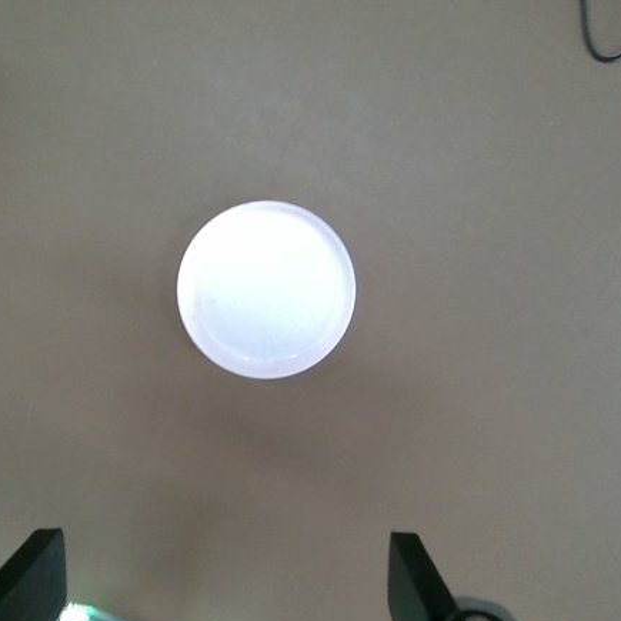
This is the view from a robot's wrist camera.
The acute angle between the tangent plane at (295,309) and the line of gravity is 89 deg.
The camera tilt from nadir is 11 deg.
